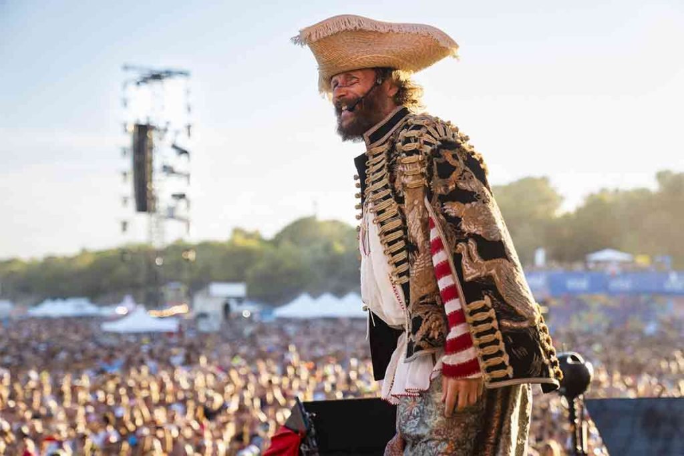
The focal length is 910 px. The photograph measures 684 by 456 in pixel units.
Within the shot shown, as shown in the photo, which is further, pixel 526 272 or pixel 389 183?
pixel 526 272

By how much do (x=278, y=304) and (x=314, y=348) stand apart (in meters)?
51.3

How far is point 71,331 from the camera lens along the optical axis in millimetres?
36031

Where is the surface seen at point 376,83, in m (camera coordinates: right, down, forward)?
(0.11, -0.45, 2.84)

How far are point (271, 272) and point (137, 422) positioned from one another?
217 feet

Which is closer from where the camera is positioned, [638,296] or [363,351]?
[363,351]

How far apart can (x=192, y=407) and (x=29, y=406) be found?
85.7 inches

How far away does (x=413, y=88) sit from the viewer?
9.56 feet

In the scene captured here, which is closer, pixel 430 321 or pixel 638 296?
pixel 430 321

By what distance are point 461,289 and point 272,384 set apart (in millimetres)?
10599

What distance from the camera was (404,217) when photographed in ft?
8.65

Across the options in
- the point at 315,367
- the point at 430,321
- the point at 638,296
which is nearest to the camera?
the point at 430,321

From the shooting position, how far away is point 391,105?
288cm

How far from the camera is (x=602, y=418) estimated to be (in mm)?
4137

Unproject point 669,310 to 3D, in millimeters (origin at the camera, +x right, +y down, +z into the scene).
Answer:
(13518, 3417, 37562)

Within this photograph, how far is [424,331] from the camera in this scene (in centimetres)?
250

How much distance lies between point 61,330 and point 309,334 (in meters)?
12.4

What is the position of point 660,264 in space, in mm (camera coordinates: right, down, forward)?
(13937, 1605, 39781)

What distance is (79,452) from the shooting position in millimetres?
7852

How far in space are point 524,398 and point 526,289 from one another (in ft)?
1.12

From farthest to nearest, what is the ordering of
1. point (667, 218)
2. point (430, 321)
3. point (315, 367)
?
point (667, 218), point (315, 367), point (430, 321)

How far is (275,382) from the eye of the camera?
520 inches

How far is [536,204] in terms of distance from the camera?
262 ft
